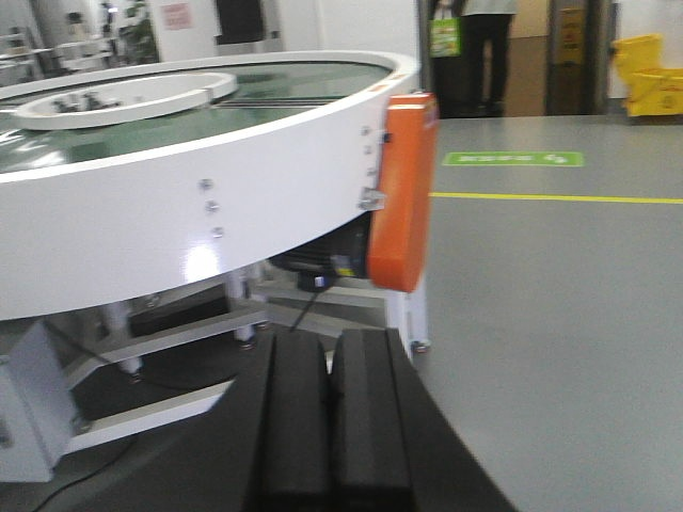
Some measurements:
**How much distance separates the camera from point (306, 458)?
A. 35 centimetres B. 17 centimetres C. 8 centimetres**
C

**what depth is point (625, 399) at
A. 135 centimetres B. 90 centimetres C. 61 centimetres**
A

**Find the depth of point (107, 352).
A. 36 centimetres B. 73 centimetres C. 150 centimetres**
C

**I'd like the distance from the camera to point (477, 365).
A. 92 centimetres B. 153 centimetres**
B

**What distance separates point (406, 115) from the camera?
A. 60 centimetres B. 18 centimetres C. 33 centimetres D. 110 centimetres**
D

